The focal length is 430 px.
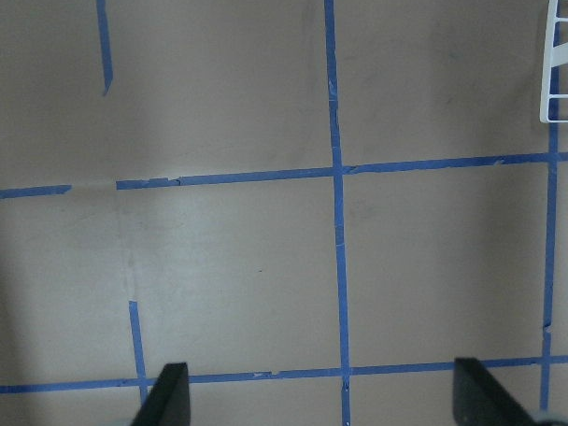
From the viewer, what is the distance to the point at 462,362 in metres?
0.139

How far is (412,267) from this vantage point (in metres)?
0.497

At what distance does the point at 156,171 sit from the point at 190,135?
0.182 ft

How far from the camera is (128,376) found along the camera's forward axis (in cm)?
52.5

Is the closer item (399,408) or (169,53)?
(169,53)

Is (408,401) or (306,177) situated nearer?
(306,177)

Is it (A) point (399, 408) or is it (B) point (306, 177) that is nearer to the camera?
(B) point (306, 177)

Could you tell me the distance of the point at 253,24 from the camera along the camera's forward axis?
1.518 feet

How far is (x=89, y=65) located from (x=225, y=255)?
0.839 feet

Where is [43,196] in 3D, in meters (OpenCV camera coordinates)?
(-0.274, -0.019, 0.495)

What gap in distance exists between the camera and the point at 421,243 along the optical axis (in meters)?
0.493

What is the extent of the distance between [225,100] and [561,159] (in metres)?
0.375

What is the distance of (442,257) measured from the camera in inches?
19.48

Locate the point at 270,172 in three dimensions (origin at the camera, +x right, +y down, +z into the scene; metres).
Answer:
(-0.015, -0.045, 0.485)

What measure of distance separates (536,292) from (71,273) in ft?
1.770

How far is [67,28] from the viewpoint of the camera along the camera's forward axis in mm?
467

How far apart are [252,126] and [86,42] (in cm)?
20.0

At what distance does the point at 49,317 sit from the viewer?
20.31 inches

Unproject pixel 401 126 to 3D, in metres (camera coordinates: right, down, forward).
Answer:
(0.128, -0.094, 0.474)

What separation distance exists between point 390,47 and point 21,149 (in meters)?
0.422

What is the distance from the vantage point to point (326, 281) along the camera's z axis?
0.502m
